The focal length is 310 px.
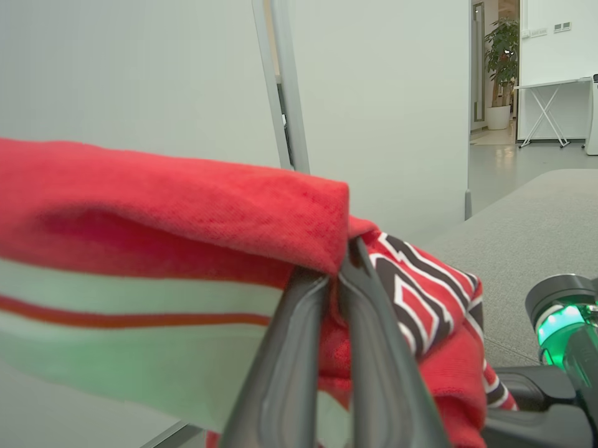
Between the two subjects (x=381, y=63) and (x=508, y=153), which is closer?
(x=381, y=63)

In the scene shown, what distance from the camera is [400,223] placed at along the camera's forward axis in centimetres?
106.1

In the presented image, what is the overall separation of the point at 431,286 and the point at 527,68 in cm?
422.9

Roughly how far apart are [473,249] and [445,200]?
73.5 centimetres

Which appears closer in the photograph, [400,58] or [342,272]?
[342,272]

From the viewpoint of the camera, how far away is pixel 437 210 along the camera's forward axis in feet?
3.969

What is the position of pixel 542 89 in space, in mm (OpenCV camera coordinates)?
(2703, -1504, 3073)

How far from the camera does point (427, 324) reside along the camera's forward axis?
0.080m

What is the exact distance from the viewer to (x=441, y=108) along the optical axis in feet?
3.617

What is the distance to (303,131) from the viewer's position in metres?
0.744

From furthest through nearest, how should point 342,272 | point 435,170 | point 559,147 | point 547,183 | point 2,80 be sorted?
point 559,147 → point 435,170 → point 547,183 → point 2,80 → point 342,272

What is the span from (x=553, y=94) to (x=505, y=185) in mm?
1732

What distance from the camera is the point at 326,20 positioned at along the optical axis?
28.57 inches

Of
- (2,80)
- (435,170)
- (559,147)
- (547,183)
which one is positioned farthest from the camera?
(559,147)

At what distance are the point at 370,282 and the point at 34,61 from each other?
0.584 metres

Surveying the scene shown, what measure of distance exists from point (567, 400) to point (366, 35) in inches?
36.20

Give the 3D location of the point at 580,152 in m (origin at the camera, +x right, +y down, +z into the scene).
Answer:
(2.808, -0.712, 2.738)

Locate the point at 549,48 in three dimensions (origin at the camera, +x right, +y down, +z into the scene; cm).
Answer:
(257.5, -181.0, 279.6)

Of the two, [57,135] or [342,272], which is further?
[57,135]

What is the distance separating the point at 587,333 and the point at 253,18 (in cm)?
72.3

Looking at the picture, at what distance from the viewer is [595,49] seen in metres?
2.476

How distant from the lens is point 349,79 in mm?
804

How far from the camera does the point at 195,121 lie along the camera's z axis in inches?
23.16
